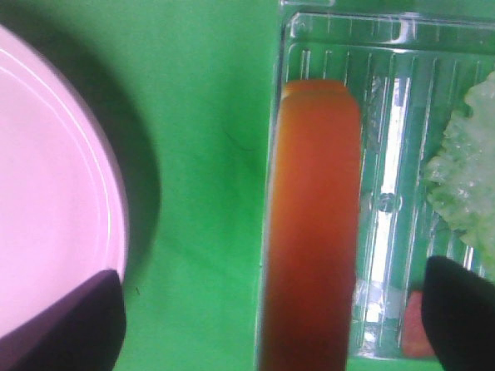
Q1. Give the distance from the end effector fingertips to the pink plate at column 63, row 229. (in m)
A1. 0.138

